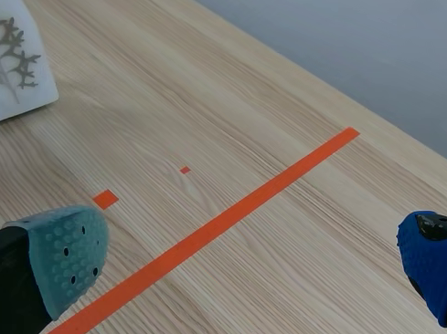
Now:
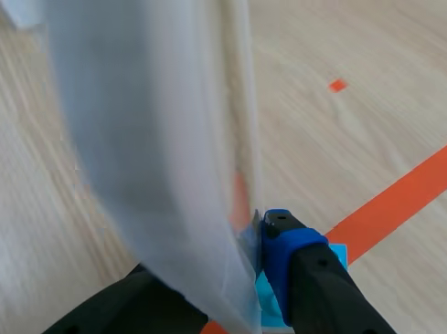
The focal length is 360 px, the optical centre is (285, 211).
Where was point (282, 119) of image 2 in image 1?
[152, 189]
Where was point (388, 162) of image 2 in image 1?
[209, 210]
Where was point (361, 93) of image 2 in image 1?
[197, 174]
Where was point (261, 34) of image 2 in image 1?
[140, 140]
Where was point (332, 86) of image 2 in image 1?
[181, 170]
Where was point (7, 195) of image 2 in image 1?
out of view
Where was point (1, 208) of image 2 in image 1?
out of view
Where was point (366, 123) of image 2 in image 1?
[199, 190]
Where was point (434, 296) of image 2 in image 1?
[227, 270]
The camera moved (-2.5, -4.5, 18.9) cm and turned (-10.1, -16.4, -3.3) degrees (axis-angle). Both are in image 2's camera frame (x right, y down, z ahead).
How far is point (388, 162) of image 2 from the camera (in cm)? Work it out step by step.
Match in image 1: (209, 210)
Lens distortion: small
Without the rotation = (209, 210) rotated by (10.1, 16.4, 3.3) degrees = (315, 145)
Parallax in x = 315 - 388 = -73 px
Pixels from centre = 315 - 285 = 30 px
Depth = (focal length * move right - pixels from centre * move ahead) / parallax = (360 * (-2.5) - 30 * 18.9) / (-73) = (-900 - 567) / (-73) = -1467 / (-73) = 20.1 cm
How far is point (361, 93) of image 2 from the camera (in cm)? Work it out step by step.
Match in image 1: (197, 174)
Lens distortion: small
Without the rotation = (197, 174) rotated by (10.1, 16.4, 3.3) degrees = (305, 107)
Parallax in x = 305 - 361 = -56 px
Pixels from centre = 305 - 285 = 20 px
Depth = (focal length * move right - pixels from centre * move ahead) / parallax = (360 * (-2.5) - 20 * 18.9) / (-56) = (-900 - 378) / (-56) = -1278 / (-56) = 22.8 cm
